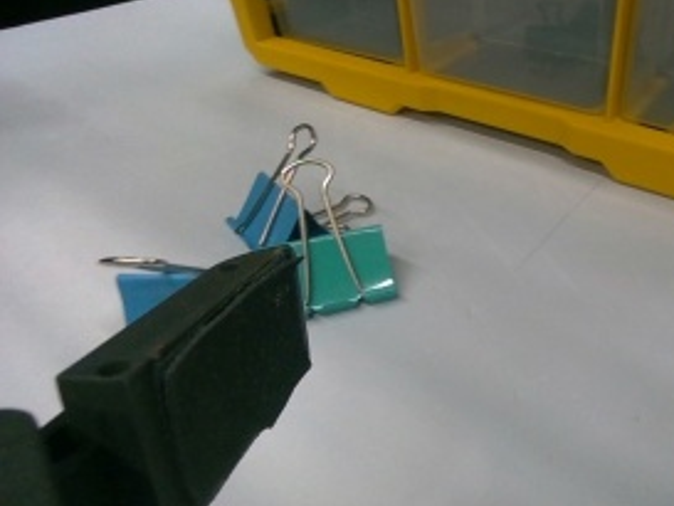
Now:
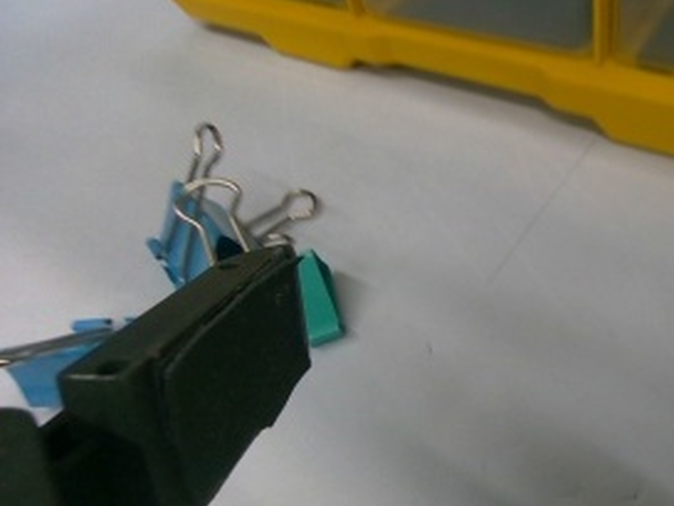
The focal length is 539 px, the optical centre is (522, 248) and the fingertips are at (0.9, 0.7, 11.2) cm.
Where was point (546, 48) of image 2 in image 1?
[568, 106]
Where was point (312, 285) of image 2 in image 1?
[375, 254]
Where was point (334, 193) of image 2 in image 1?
[384, 201]
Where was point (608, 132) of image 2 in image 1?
[613, 173]
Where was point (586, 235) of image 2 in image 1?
[596, 244]
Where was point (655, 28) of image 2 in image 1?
[652, 100]
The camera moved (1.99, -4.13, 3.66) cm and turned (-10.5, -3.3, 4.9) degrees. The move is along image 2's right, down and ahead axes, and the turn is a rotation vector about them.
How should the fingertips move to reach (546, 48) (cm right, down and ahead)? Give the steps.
In image 1: (568, 106)
Lens distortion: small
Corrected for the turn = (568, 106) rotated by (10.5, 3.3, -4.9) degrees = (586, -13)
Disparity in y = -13 - 48 = -61 px
Pixels from centre = -13 - 248 = -261 px
Depth = (focal length * move down - pixels from centre * move ahead) / disparity = (539 * (-4.13) - (-261) * 3.66) / (-61) = (-2226.07 - (-955.26)) / (-61) = -1270.81 / (-61) = 20.8 cm
Right of the camera = (x - centre x) * depth / focal length = (546 - 522) * 20.8 / 539 = 0.9 cm
Down from the camera = (y - centre y) * depth / focal length = (48 - 248) * 20.8 / 539 = -7.7 cm
Offset = (right, down, depth) - fingertips = (0.9, -7.7, 20.8) - (0.9, 0.7, 11.2) = (0.0, -8.4, 9.6) cm
Between the fingers? no
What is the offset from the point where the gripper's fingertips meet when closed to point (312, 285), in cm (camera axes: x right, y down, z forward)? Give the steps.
In image 1: (375, 254)
Lens distortion: small
Corrected for the turn = (375, 254) rotated by (10.5, 3.3, -4.9) degrees = (403, 166)
Disparity in y = 166 - 285 = -119 px
Pixels from centre = 166 - 248 = -82 px
Depth = (focal length * move down - pixels from centre * move ahead) / disparity = (539 * (-4.13) - (-82) * 3.66) / (-119) = (-2226.07 - (-300.12)) / (-119) = -1925.95 / (-119) = 16.2 cm
Right of the camera = (x - centre x) * depth / focal length = (312 - 522) * 16.2 / 539 = -6.3 cm
Down from the camera = (y - centre y) * depth / focal length = (285 - 248) * 16.2 / 539 = 1.1 cm
Offset = (right, down, depth) - fingertips = (-6.3, 1.1, 16.2) - (0.9, 0.7, 11.2) = (-7.2, 0.4, 5.0) cm
Between the fingers? no
